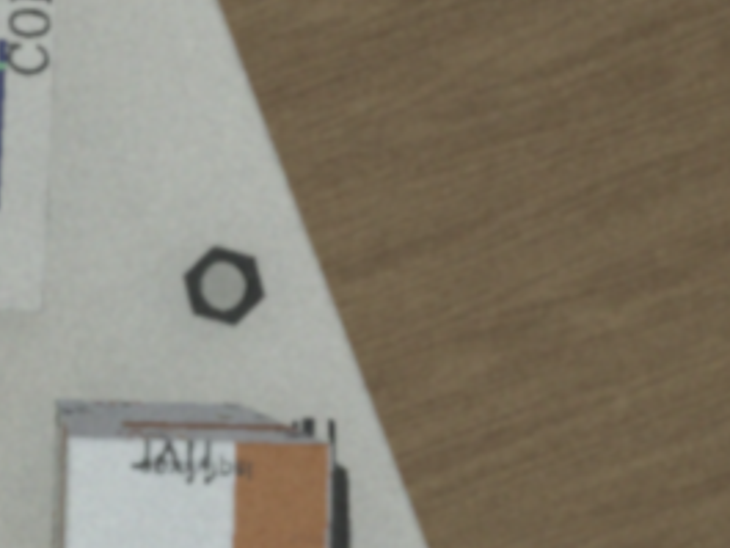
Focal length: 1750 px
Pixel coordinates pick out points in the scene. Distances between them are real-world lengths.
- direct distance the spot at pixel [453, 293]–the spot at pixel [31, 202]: 1.068 m
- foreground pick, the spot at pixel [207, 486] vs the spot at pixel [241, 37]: the spot at pixel [207, 486]
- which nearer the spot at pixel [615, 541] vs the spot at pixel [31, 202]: the spot at pixel [31, 202]
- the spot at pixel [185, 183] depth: 0.631 m
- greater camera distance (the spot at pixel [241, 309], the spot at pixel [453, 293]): the spot at pixel [453, 293]
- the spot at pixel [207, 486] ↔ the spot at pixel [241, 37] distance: 1.158 m
